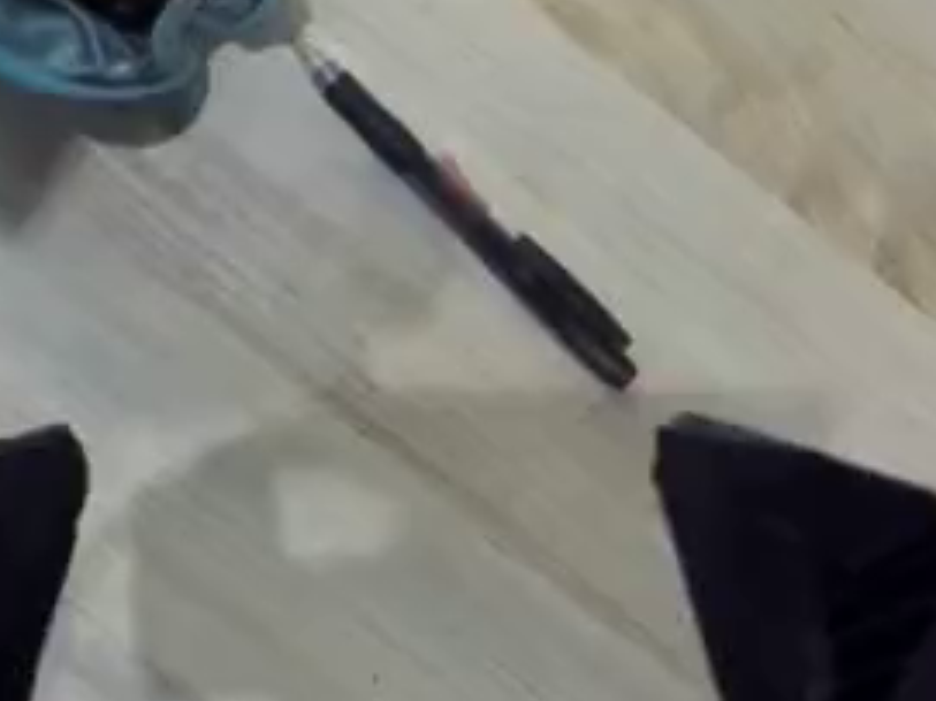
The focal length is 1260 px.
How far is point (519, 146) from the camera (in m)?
0.387
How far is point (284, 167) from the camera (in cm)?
38.4
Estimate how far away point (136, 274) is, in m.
0.382
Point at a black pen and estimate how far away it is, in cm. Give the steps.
Location: (547, 291)
Edges: (299, 42), (634, 376)
Apparent size = sqrt((634 - 299)^2 + (376 - 42)^2) = 473 px
Real size ≈ 14.4 cm
Depth = focal length * real size / apparent size = 1260 * 14.4 / 473 = 38.4 cm
